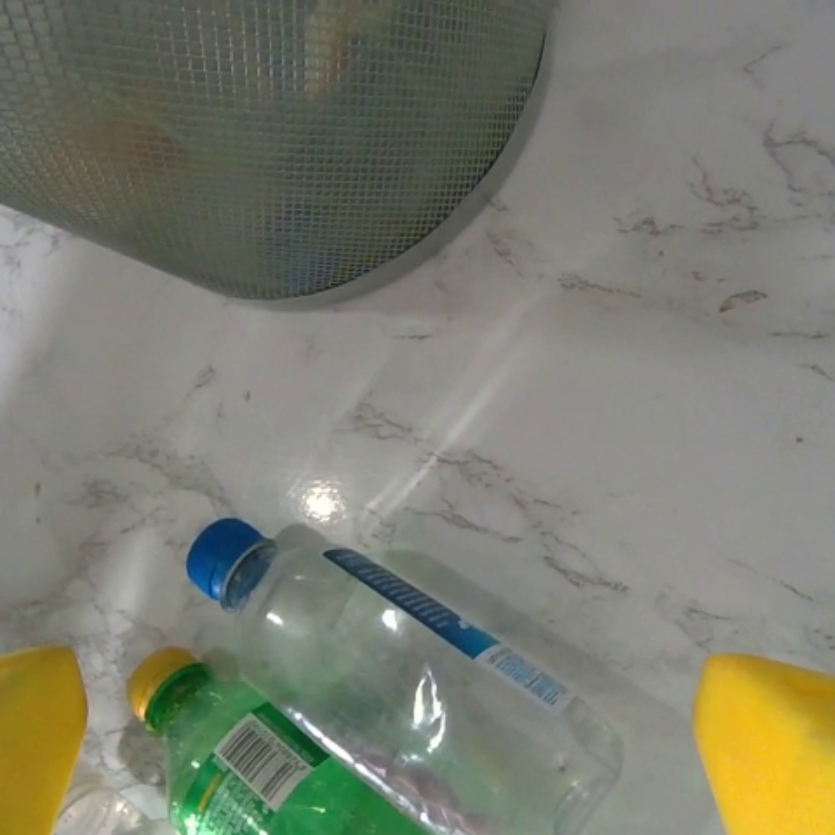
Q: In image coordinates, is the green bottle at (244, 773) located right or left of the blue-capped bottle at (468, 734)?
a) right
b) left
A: b) left
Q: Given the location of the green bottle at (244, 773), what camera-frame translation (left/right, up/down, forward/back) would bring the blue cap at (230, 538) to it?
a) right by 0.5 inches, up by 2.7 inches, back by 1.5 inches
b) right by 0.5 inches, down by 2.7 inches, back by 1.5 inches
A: b) right by 0.5 inches, down by 2.7 inches, back by 1.5 inches
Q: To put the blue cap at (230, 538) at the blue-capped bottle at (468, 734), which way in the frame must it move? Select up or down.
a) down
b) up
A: a) down
